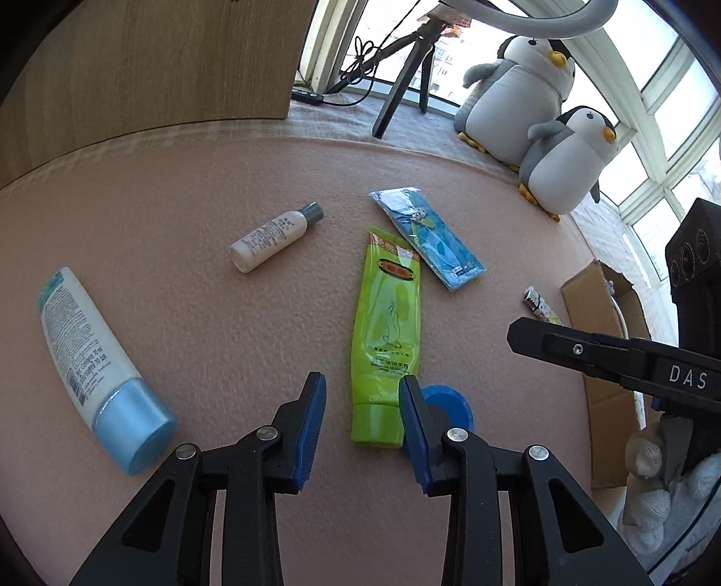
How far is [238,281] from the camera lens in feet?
0.526

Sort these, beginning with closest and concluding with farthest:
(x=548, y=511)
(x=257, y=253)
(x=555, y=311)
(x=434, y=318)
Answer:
(x=548, y=511)
(x=257, y=253)
(x=434, y=318)
(x=555, y=311)

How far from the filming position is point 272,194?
0.656 ft

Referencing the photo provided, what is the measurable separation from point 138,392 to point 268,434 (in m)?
0.079

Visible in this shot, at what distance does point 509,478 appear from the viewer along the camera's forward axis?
6.2cm

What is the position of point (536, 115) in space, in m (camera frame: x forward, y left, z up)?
(0.299, -0.281, 0.309)

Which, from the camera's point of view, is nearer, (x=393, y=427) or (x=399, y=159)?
(x=393, y=427)

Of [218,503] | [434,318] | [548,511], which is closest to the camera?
[548,511]

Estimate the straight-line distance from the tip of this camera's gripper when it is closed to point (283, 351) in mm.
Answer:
50

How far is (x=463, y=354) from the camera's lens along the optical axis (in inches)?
7.44

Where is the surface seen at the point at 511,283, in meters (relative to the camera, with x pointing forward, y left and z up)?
(0.245, -0.147, 0.024)

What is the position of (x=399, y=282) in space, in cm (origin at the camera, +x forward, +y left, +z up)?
(18.4, -2.5, 1.7)

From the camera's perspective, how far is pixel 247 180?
20.0cm

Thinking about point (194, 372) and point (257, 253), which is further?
point (257, 253)

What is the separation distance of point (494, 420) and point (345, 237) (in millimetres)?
175

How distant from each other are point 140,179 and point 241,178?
100 mm

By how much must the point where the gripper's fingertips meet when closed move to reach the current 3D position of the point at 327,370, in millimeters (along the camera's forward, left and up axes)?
(24, 19, -1)

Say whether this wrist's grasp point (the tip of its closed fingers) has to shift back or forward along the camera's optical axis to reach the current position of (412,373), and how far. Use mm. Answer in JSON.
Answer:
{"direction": "forward", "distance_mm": 20}

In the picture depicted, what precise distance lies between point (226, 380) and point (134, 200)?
17.2 centimetres

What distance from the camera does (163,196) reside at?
16.8 cm

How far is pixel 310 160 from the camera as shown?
0.767 ft

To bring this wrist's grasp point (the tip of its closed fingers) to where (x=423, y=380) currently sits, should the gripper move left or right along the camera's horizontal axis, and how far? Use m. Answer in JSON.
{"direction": "right", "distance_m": 0.040}

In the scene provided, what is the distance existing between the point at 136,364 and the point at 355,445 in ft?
0.440

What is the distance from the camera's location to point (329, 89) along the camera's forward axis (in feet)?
1.043

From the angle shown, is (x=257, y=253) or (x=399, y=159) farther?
(x=399, y=159)

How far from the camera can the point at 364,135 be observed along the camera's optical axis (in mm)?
287

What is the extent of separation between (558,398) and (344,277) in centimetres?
22.4
